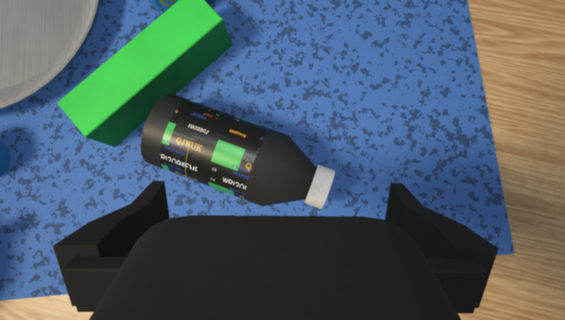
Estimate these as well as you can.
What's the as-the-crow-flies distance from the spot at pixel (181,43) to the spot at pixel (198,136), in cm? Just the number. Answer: 7.7
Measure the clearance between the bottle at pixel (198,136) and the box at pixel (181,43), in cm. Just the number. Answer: 1.5
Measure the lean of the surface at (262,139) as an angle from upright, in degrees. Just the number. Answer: 57
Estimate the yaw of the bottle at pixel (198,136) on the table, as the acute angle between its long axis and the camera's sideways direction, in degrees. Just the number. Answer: 20
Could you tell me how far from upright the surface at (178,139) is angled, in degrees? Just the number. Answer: 79
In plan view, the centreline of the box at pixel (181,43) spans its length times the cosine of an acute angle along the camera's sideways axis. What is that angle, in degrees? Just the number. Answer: 42
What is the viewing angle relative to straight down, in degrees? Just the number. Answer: 8
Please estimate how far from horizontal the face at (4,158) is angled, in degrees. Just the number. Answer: 87
